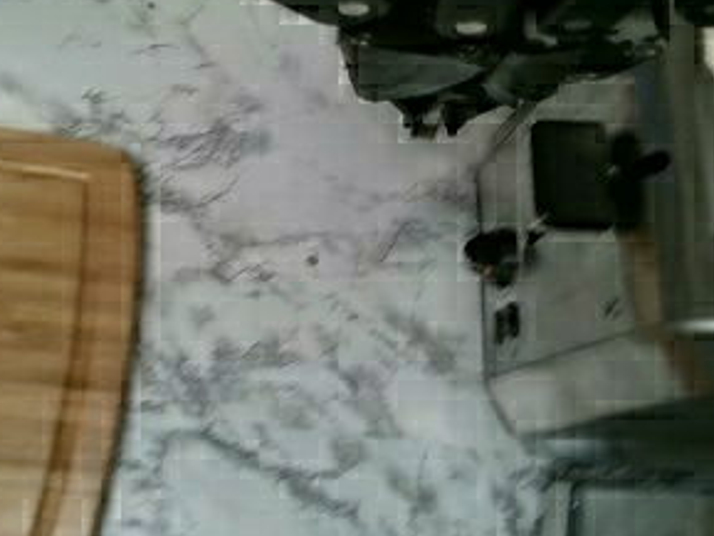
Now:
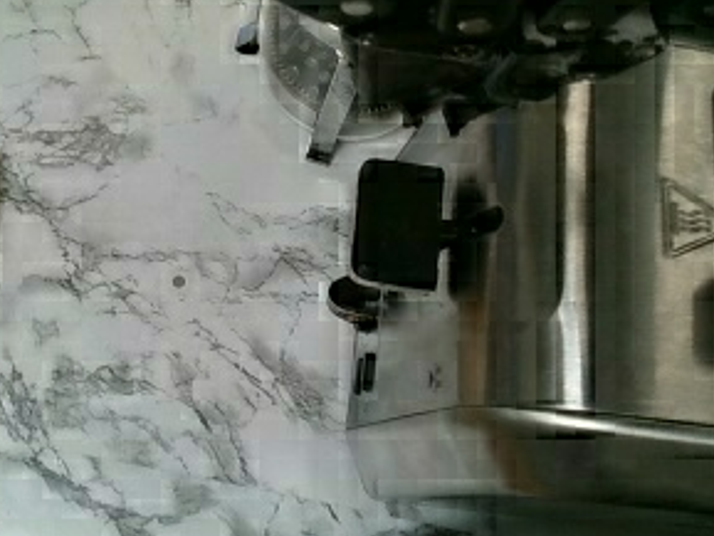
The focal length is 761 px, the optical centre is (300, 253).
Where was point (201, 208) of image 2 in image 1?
[323, 193]
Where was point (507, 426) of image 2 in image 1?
[689, 340]
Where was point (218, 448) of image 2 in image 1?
[366, 407]
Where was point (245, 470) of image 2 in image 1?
[393, 425]
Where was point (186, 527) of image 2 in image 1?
[348, 479]
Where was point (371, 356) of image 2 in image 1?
[513, 307]
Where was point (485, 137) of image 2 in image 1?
[626, 96]
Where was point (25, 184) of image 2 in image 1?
[167, 186]
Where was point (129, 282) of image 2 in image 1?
[268, 266]
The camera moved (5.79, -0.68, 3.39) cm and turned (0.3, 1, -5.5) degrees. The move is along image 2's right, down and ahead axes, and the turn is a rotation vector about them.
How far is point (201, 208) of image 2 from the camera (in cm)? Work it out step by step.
Match in image 1: (323, 193)
Lens distortion: small
With the camera's turn undone = (323, 193) rotated by (-0.3, -1, 5.5) degrees = (315, 199)
Parallax in x = 315 - 201 = 114 px
Pixels from centre = 315 - 300 = 15 px
Depth = (focal length * move right - pixels from centre * move ahead) / parallax = (761 * 5.79 - 15 * 3.39) / 114 = (4406.19 - 50.85) / 114 = 4355.34 / 114 = 38.2 cm
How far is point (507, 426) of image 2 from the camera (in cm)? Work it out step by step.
Match in image 1: (689, 340)
Lens distortion: small
With the camera's turn undone = (689, 340) rotated by (-0.3, -1, 5.5) degrees = (662, 379)
Parallax in x = 662 - 507 = 155 px
Pixels from centre = 662 - 300 = 362 px
Depth = (focal length * move right - pixels from centre * move ahead) / parallax = (761 * 5.79 - 362 * 3.39) / 155 = (4406.19 - 1227.18) / 155 = 3179.01 / 155 = 20.5 cm
